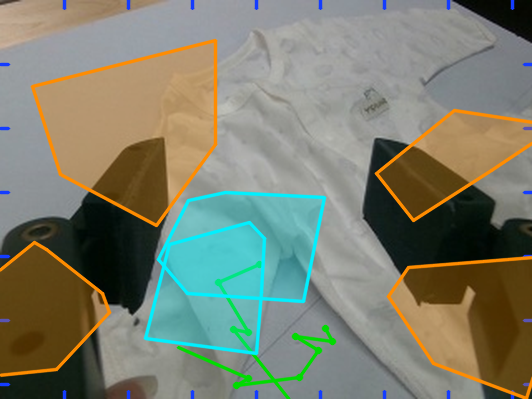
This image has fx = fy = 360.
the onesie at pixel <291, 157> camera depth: 25.3 cm
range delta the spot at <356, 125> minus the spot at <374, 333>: 8.4 cm
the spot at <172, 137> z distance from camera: 25.1 cm
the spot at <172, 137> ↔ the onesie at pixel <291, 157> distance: 8.5 cm
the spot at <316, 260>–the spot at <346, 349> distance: 5.0 cm
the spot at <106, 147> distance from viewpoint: 23.5 cm
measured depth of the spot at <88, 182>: 21.7 cm
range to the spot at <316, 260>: 21.4 cm
